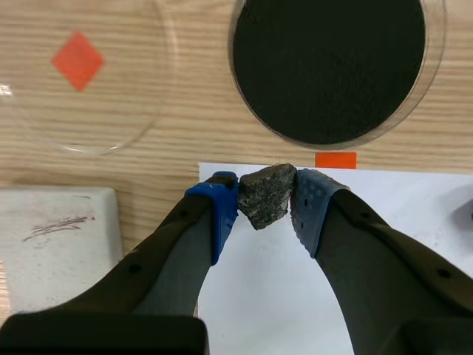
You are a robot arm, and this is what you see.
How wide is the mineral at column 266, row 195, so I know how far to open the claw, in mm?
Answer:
29 mm
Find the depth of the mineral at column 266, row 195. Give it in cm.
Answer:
14.0 cm
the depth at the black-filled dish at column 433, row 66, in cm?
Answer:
13.1 cm
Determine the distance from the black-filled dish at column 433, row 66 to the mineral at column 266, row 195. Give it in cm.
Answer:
9.6 cm
